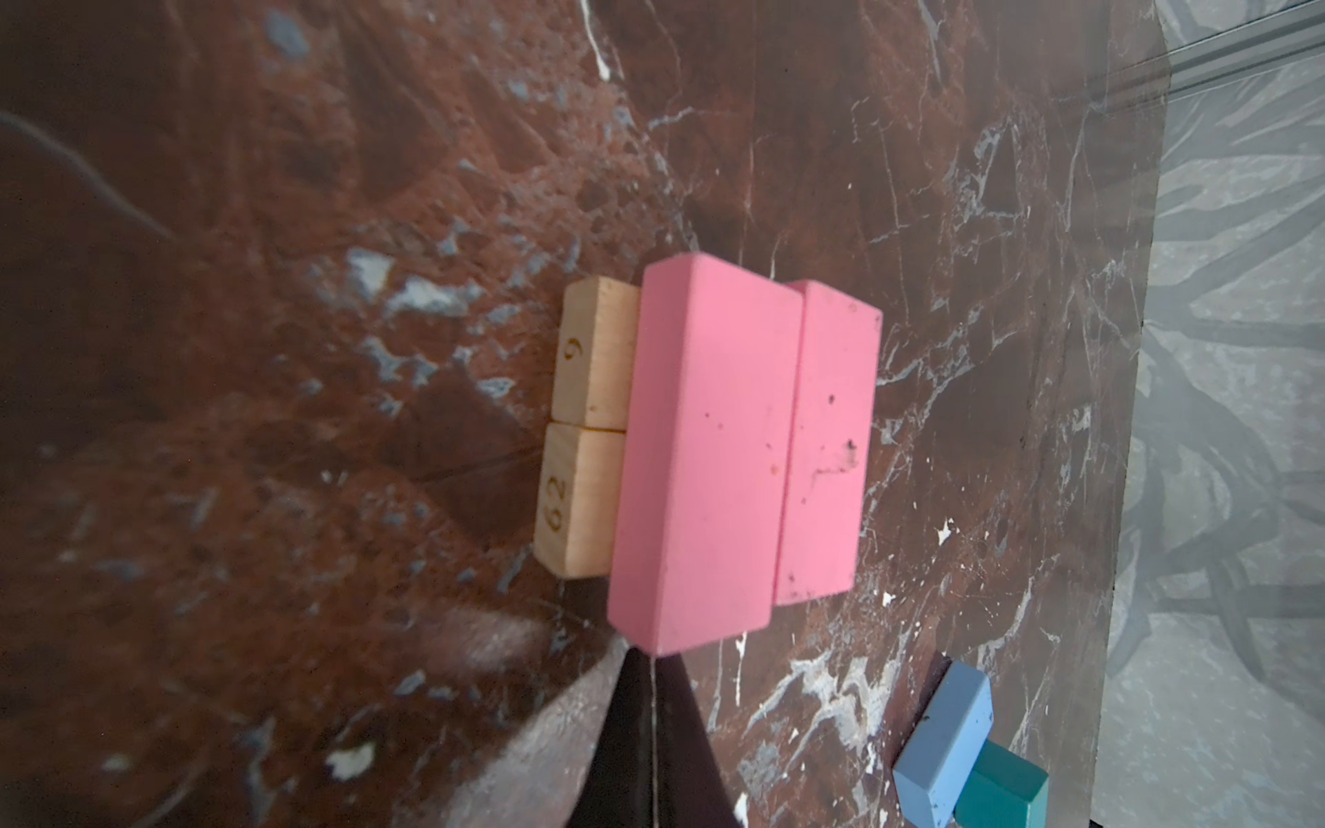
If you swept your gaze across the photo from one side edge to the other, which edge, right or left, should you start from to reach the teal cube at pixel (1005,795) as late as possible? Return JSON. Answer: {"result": "left"}
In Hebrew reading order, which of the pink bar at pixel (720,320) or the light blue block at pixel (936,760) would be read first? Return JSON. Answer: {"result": "the light blue block"}
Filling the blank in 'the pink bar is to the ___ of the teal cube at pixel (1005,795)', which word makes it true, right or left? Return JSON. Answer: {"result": "left"}
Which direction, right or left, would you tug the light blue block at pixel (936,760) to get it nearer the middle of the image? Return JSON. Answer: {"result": "left"}
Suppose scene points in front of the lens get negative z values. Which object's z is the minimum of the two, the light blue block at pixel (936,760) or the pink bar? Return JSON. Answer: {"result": "the light blue block"}
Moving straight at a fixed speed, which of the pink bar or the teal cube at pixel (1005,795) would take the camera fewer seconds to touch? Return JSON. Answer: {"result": "the pink bar"}
